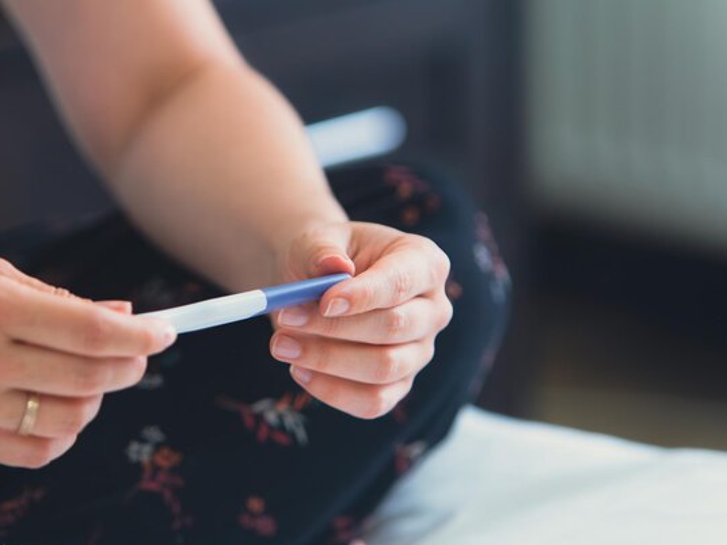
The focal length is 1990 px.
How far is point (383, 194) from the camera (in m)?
1.087
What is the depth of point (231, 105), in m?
1.123
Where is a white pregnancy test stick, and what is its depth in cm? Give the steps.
Pixel: (244, 303)
Edges: (144, 313), (347, 278)
Apparent size = √((347 - 144)² + (313 - 278)²) = 206 px
Real size ≈ 9.0 cm
Distance from the camera = focal length · real size / apparent size = 1990 · 9.0 / 206 = 86.9 cm
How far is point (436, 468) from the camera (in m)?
1.149
